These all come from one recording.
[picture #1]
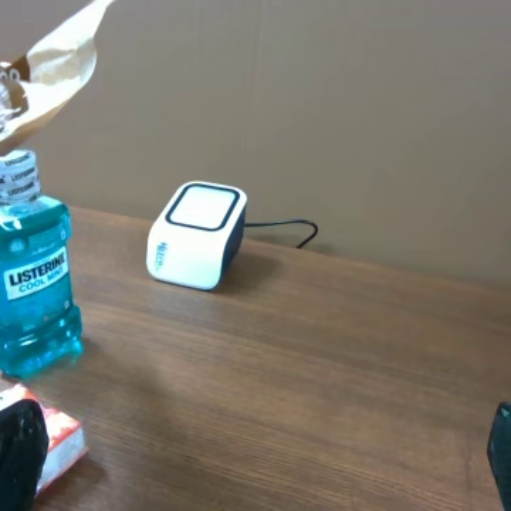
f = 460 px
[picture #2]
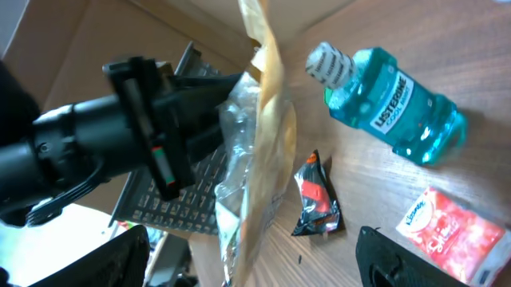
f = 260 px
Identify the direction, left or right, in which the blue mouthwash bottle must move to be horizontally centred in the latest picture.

Left

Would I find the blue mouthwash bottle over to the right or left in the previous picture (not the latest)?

Left

